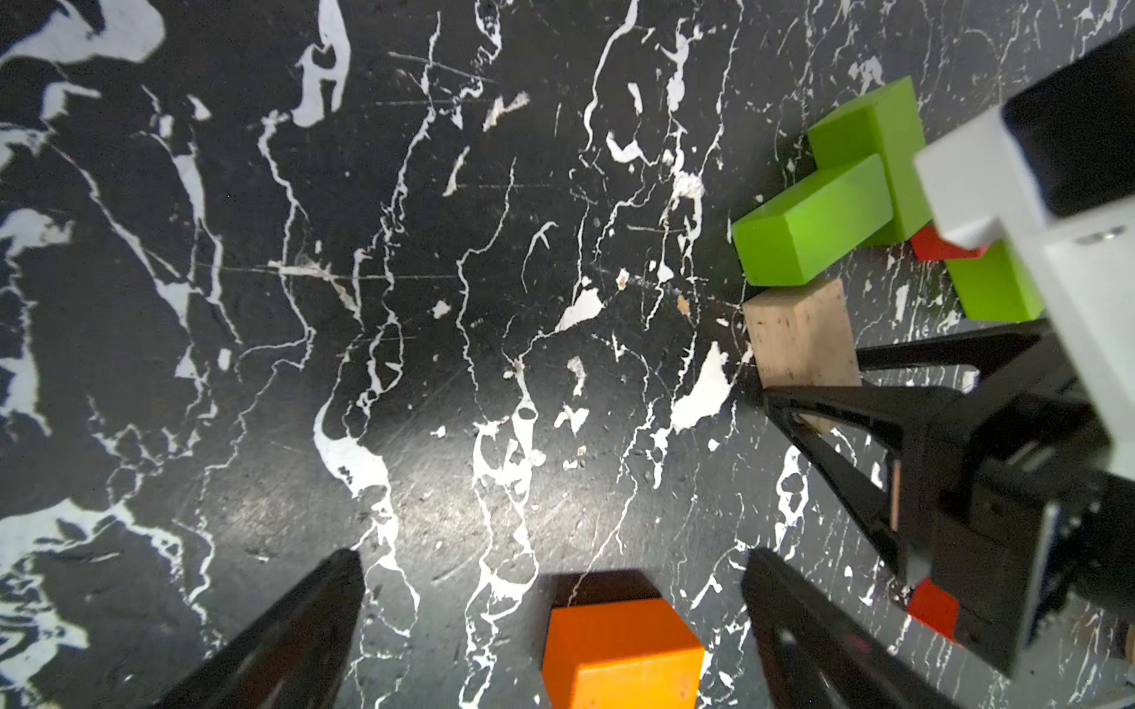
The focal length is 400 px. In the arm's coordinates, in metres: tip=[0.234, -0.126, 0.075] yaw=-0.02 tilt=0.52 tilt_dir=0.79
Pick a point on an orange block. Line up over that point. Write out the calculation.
Orange block: at (624, 653)
Going straight down, the gripper lands at: (494, 470)
Error right in the picture ~ 0.043 m
Error up in the picture ~ -0.064 m
Picture right, in the arm's axes = (cos(yaw), sin(yaw)) = (cos(-0.02), sin(-0.02)) = (1.000, -0.020)
Picture up, in the arm's axes = (-sin(yaw), cos(yaw)) = (0.020, 1.000)
Move = error right * picture right + error up * picture up = 0.043 * (1.000, -0.020) + (-0.064) * (0.020, 1.000) = (0.042, -0.065) m
Target = tip + move = (0.234, -0.126) + (0.042, -0.065) = (0.276, -0.191) m
Distance to move = sqrt(0.042**2 + (-0.065)**2) = 0.077 m
Lined up before the move (within 0.02 m)? 0.077 >= 0.02, so no
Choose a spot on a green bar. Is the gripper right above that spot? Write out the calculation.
Green bar: at (817, 220)
Going straight down, the gripper lands at: (494, 470)
Error right in the picture ~ 0.126 m
Error up in the picture ~ 0.092 m
Picture right, in the arm's axes = (cos(yaw), sin(yaw)) = (cos(-0.02), sin(-0.02)) = (1.000, -0.020)
Picture up, in the arm's axes = (-sin(yaw), cos(yaw)) = (0.020, 1.000)
Move = error right * picture right + error up * picture up = 0.126 * (1.000, -0.020) + 0.092 * (0.020, 1.000) = (0.128, 0.089) m
Target = tip + move = (0.234, -0.126) + (0.128, 0.089) = (0.362, -0.037) m
Distance to move = sqrt(0.128**2 + 0.089**2) = 0.156 m
Lined up (within 0.02 m)? 0.156 >= 0.02, so no
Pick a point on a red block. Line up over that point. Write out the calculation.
Red block: at (931, 247)
Going straight down, the gripper lands at: (494, 470)
Error right in the picture ~ 0.240 m
Error up in the picture ~ 0.089 m
Picture right, in the arm's axes = (cos(yaw), sin(yaw)) = (cos(-0.02), sin(-0.02)) = (1.000, -0.020)
Picture up, in the arm's axes = (-sin(yaw), cos(yaw)) = (0.020, 1.000)
Move = error right * picture right + error up * picture up = 0.240 * (1.000, -0.020) + 0.089 * (0.020, 1.000) = (0.242, 0.084) m
Target = tip + move = (0.234, -0.126) + (0.242, 0.084) = (0.476, -0.042) m
Distance to move = sqrt(0.242**2 + 0.084**2) = 0.256 m
Lined up before the move (within 0.02 m)? 0.256 >= 0.02, so no
